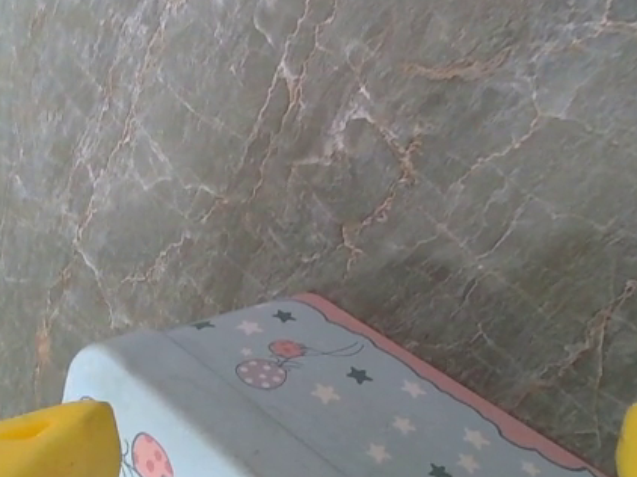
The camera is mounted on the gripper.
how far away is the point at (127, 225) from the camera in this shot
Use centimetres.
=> 24.9 centimetres.
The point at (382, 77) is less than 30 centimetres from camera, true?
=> Yes.
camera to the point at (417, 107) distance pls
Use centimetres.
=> 16.1 centimetres.
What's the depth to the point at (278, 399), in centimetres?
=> 13.0 centimetres.
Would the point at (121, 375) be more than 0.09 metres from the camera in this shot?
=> Yes.
